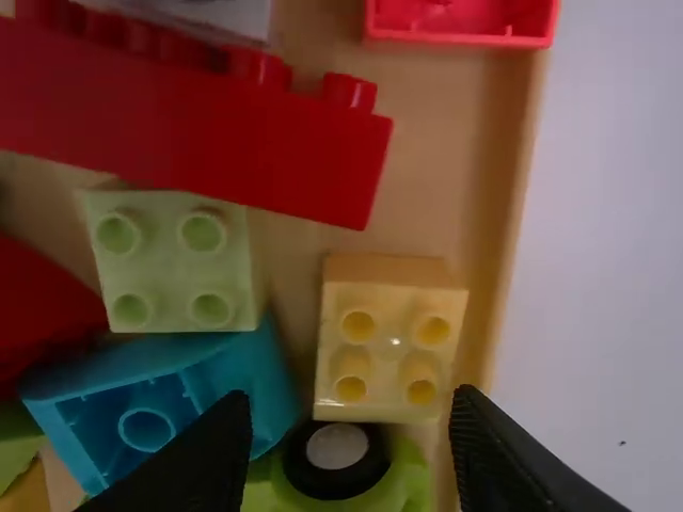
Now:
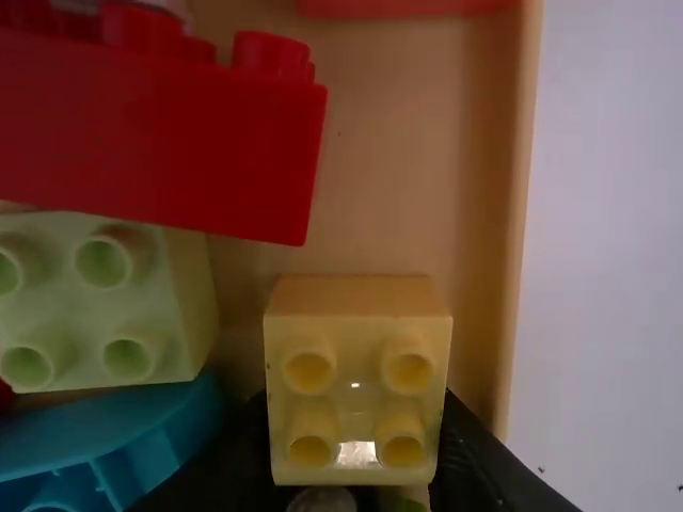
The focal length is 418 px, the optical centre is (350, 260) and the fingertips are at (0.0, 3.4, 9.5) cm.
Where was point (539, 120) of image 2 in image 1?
[539, 144]
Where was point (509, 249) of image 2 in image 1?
[507, 243]
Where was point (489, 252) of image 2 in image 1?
[491, 244]
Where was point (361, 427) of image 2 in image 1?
[389, 373]
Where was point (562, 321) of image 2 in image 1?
[545, 305]
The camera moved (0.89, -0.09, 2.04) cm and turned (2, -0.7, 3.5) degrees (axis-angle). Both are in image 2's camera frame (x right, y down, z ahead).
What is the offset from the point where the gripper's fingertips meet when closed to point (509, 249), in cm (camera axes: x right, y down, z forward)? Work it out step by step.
Match in image 1: (507, 243)
Lens distortion: small
Without the rotation = (507, 243) rotated by (-2, 0.7, -3.5) degrees = (512, 248)
Disparity in x = 512 - 509 = 3 px, too small to triangulate
Estimated depth ~ 8.5 cm
Right of the camera = (x - centre x) * depth / focal length = (509 - 350) * 8.5 / 418 = 3.2 cm
Down from the camera = (y - centre y) * depth / focal length = (249 - 260) * 8.5 / 418 = -0.2 cm
From the fingertips = (right, down, depth) - fingertips = (3.2, -0.2, 8.5) - (0.0, 3.4, 9.5) = (3.2, -3.6, -1.0) cm
Would closing now pinch that exact spot? no
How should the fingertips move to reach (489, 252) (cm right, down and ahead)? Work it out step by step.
Match in image 1: (491, 244)
Lens distortion: small
Without the rotation = (491, 244) rotated by (-2, 0.7, -3.5) degrees = (496, 250)
Disparity in x = 496 - 489 = 7 px, too small to triangulate
Estimated depth ~ 8.6 cm
Right of the camera = (x - centre x) * depth / focal length = (489 - 350) * 8.6 / 418 = 2.9 cm
Down from the camera = (y - centre y) * depth / focal length = (252 - 260) * 8.6 / 418 = -0.2 cm
From the fingertips = (right, down, depth) - fingertips = (2.9, -0.2, 8.6) - (0.0, 3.4, 9.5) = (2.9, -3.6, -0.9) cm
Would closing now pinch that exact spot? no
